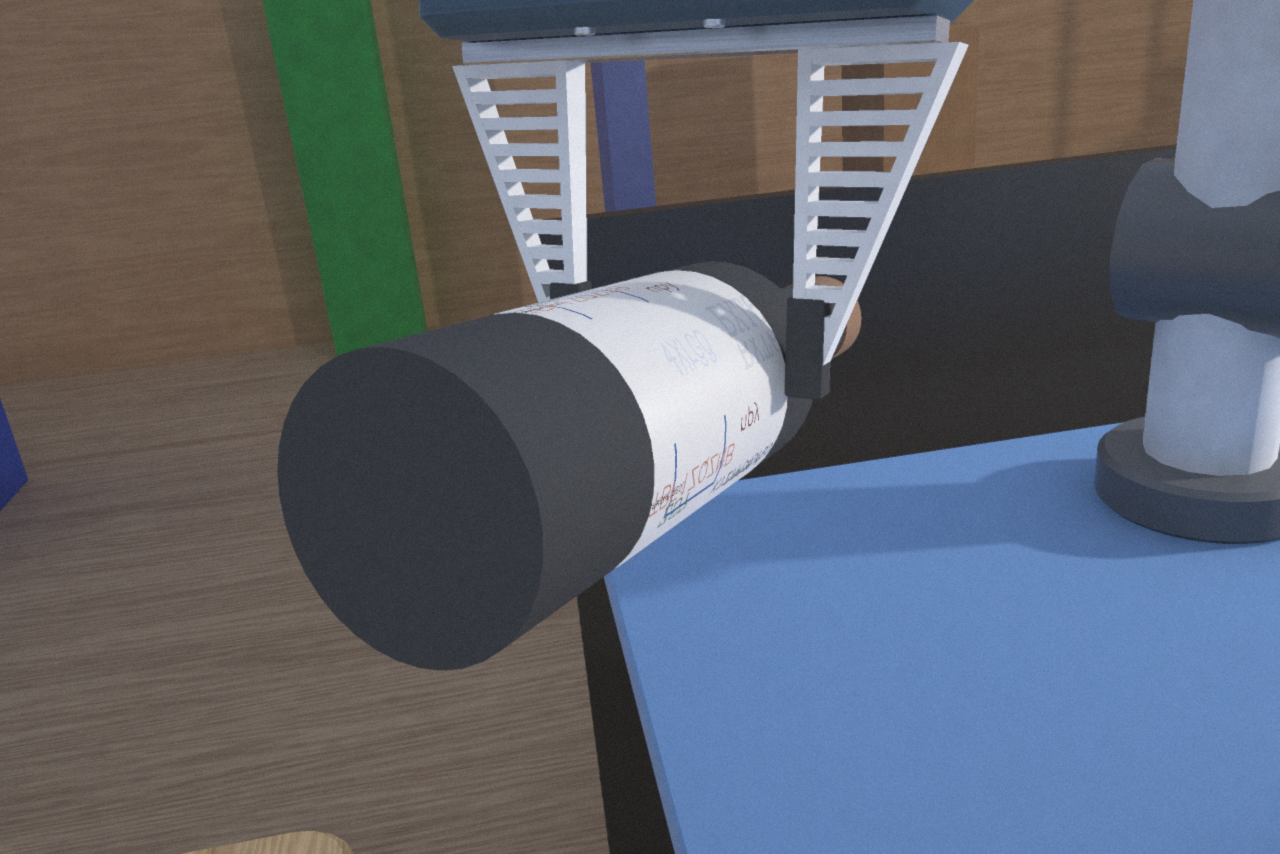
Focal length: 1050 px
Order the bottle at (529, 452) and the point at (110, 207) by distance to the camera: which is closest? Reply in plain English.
The bottle at (529, 452) is closer.
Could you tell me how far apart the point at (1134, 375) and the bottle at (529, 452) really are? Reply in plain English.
I'd say 99.4 centimeters.
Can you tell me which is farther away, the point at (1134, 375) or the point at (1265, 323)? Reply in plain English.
The point at (1134, 375) is further away.
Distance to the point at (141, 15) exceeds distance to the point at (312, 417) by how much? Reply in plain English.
That's about 270.3 centimeters.
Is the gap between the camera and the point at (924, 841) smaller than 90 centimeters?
yes
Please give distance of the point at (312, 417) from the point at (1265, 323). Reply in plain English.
That's roughly 59.1 centimeters.
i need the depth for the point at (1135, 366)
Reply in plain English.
Close to 102.7 centimeters.
